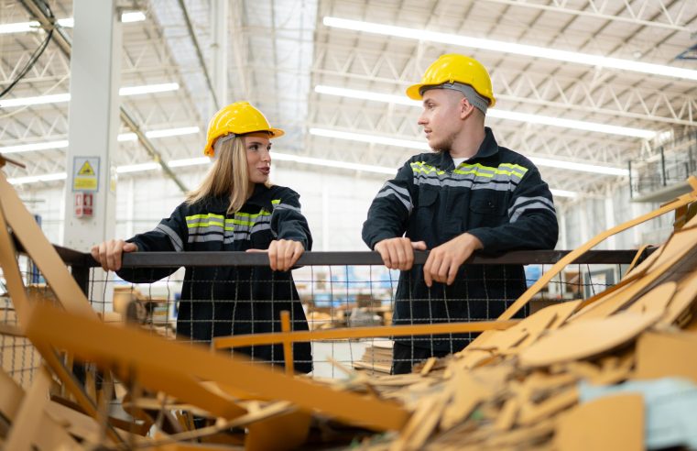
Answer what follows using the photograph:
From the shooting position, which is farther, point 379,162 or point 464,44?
point 379,162

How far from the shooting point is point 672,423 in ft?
2.41

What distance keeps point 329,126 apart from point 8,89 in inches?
561

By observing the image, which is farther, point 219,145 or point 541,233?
point 219,145

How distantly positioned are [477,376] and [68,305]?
1.04 m

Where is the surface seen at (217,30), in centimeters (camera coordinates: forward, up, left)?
(943, 318, 214)

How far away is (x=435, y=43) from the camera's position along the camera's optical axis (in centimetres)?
1295

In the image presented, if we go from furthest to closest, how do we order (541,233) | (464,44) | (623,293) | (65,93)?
(65,93), (464,44), (541,233), (623,293)

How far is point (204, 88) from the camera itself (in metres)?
14.7

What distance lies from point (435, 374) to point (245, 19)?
1454 cm

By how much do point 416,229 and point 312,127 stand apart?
56.5 feet

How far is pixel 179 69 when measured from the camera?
12.9 metres

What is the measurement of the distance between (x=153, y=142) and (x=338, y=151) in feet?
23.9

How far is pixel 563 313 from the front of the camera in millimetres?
1403

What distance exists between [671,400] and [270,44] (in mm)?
15921

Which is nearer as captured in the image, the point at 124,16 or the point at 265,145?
the point at 265,145

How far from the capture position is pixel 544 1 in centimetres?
1138

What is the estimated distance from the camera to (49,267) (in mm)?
1477

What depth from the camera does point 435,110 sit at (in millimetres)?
2527

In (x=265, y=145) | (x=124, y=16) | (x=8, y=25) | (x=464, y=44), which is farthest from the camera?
(x=464, y=44)

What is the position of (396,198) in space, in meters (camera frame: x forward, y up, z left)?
(2.34, 0.11, -0.19)

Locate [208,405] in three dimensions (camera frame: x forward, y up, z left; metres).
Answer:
(1.06, -0.33, 0.26)

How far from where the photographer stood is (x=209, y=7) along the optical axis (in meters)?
11.1
